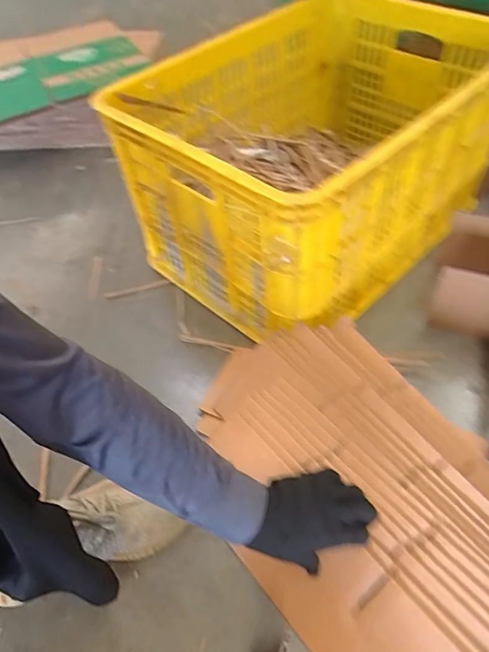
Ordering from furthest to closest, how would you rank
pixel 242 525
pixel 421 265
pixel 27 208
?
pixel 27 208 → pixel 421 265 → pixel 242 525

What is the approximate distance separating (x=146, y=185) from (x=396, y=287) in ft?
1.510

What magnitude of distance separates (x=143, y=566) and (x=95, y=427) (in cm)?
28.0

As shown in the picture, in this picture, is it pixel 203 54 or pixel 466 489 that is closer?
pixel 466 489

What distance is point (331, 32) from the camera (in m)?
0.882

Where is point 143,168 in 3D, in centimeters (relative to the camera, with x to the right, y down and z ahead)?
(-14.7, -22.8, 68.0)

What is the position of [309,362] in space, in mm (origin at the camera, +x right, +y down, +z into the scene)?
(90, 51, 614)

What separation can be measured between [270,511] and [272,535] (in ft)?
0.076

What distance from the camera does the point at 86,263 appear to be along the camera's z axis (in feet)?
3.054

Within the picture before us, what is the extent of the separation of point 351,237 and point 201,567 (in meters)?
0.472

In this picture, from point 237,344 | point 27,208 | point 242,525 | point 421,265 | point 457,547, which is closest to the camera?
point 242,525

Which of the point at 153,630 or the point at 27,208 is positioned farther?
the point at 27,208

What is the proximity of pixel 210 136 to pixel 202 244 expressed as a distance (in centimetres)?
21.4

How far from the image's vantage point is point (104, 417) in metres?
0.361

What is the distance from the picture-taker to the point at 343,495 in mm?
441

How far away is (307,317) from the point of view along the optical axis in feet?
2.105

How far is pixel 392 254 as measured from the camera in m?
0.765

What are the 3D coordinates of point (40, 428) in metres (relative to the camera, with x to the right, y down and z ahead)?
(-0.150, 0.076, 0.330)

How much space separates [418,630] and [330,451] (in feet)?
0.667

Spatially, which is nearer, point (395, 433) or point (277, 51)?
point (395, 433)

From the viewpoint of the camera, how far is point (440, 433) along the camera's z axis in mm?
548

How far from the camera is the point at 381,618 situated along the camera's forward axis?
44.2 cm

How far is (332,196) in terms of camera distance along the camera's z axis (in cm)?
51.4
